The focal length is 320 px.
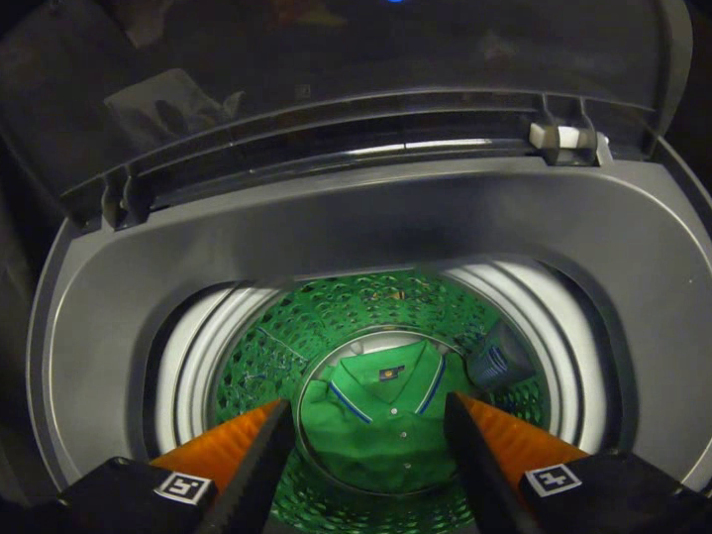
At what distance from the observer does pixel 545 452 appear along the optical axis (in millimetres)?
78

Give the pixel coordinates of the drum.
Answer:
[318,316]

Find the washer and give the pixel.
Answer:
(615, 247)

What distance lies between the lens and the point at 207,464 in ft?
0.264

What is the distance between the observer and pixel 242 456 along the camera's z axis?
0.091 metres

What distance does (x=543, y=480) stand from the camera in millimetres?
57

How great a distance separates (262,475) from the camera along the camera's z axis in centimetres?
9.0

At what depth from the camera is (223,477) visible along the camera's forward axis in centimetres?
7.4
